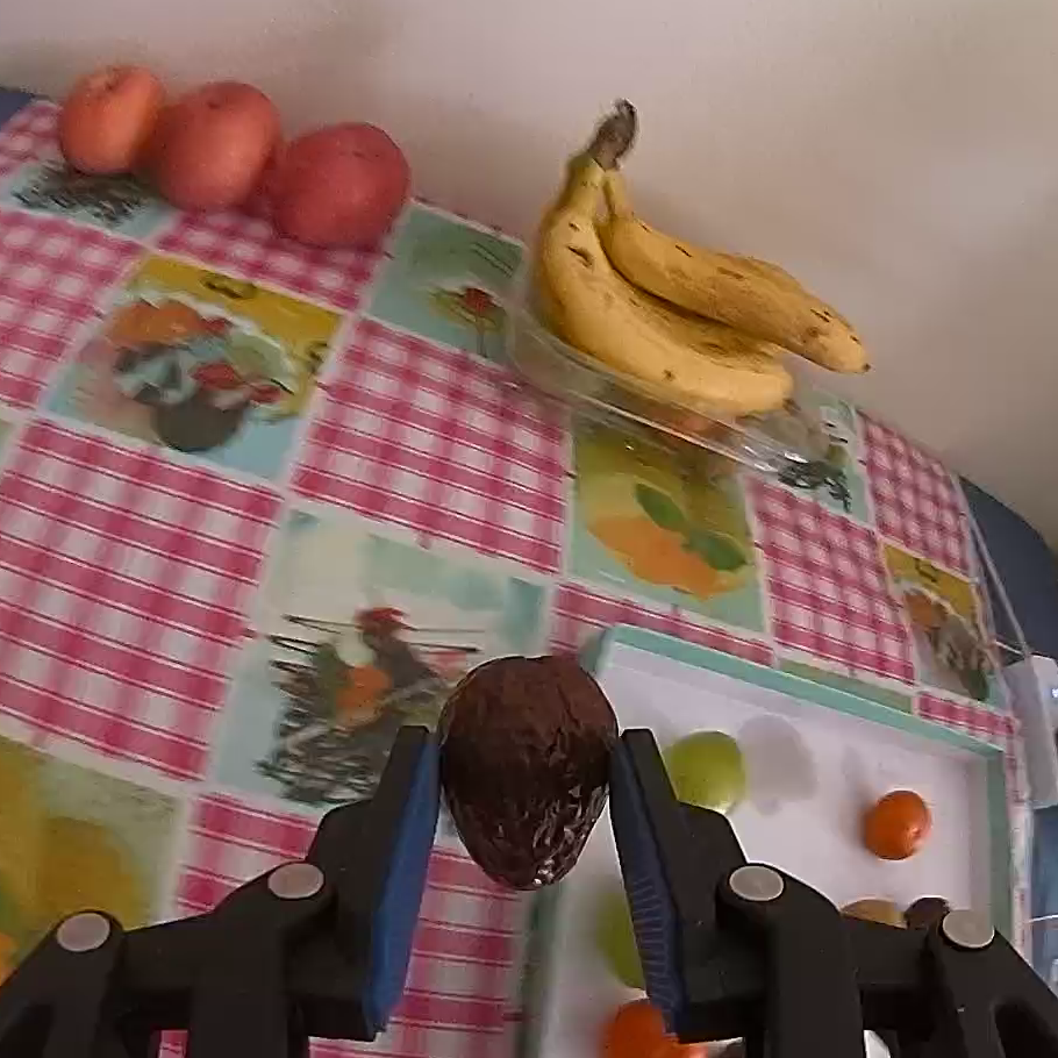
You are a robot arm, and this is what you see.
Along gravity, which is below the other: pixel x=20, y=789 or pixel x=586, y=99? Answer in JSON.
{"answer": "pixel x=20, y=789"}
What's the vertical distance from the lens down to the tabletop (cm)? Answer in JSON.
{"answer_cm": 24.8}
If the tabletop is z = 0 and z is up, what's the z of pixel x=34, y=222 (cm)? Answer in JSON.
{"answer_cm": 0.0}
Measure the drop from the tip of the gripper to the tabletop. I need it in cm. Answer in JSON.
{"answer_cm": 12.8}
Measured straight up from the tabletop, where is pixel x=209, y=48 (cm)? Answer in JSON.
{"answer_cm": 5.1}
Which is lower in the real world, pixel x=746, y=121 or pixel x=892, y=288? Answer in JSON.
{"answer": "pixel x=892, y=288"}
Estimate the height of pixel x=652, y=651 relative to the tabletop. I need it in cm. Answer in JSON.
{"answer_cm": 2.0}
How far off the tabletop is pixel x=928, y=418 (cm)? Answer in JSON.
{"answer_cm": 2.2}
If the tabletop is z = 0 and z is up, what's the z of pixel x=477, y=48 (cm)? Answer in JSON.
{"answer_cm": 10.3}
